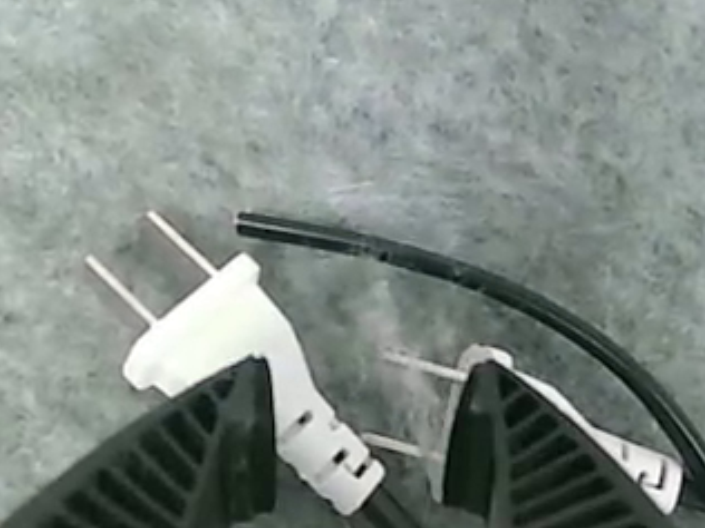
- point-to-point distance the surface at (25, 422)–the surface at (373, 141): 0.071 m
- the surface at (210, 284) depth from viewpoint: 0.147 m
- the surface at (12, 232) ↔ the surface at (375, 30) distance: 0.070 m
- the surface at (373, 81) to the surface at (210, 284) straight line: 0.049 m
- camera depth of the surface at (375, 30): 0.174 m
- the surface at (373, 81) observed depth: 0.172 m
